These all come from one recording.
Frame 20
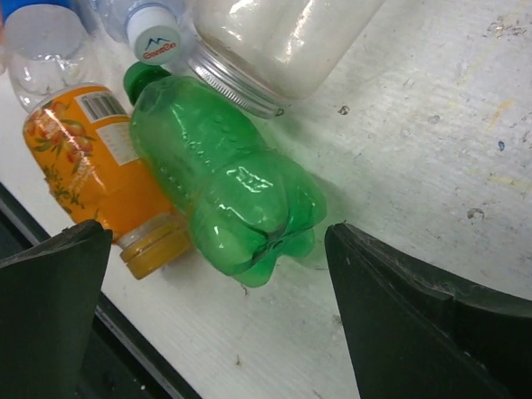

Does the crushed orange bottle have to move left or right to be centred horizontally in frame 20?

right

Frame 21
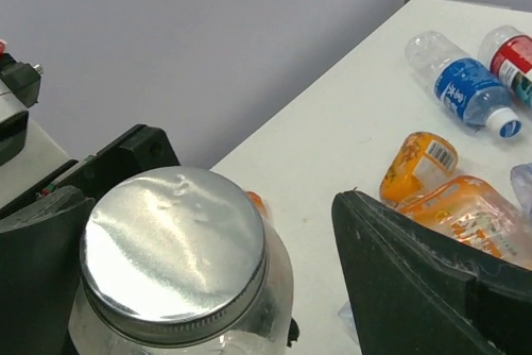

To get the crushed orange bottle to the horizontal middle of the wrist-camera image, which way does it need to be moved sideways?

left

